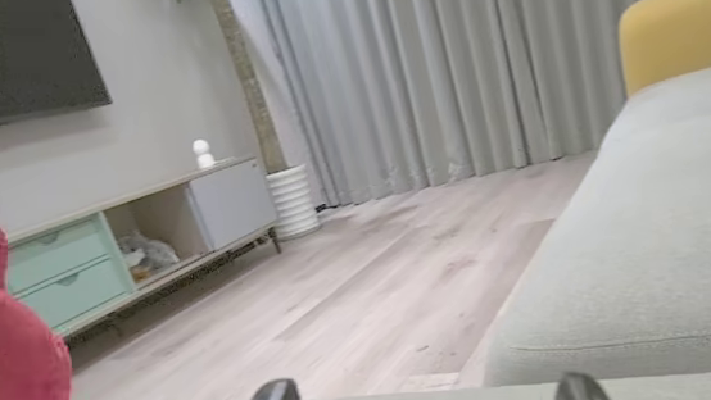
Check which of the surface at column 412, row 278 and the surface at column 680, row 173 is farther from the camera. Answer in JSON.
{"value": "surface at column 412, row 278"}
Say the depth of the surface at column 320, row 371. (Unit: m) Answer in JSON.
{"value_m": 1.57}
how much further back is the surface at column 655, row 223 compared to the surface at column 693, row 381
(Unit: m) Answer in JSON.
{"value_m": 0.37}
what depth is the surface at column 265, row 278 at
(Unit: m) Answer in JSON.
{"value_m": 2.82}
